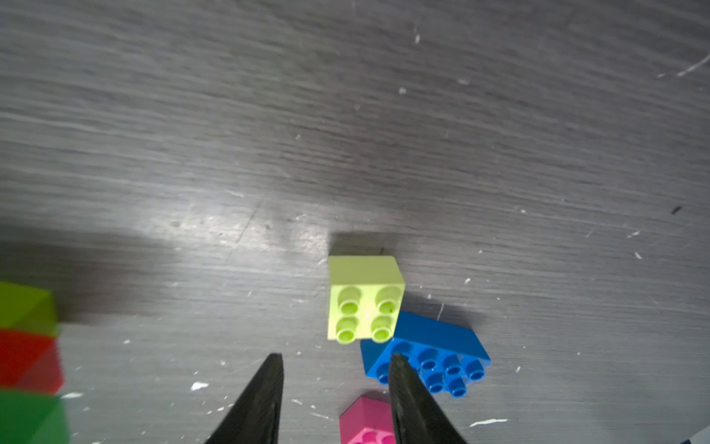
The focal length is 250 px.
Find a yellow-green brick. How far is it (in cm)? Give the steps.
Pixel: (366, 278)
Opposite edges: (330, 299), (401, 300)
Apparent size = sqrt((401 - 330)^2 + (300 - 299)^2) = 71 px
Actual size ≈ 3.0 cm
Distance from the camera = focal length * actual size / apparent size = 250 * 3.0 / 71 = 10.6 cm
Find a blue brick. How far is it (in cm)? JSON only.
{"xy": [445, 352], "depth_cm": 13.0}
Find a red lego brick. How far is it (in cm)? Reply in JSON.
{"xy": [366, 420], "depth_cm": 16.7}
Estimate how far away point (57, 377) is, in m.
0.102
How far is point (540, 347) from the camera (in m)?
0.168
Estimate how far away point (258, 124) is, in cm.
8.7
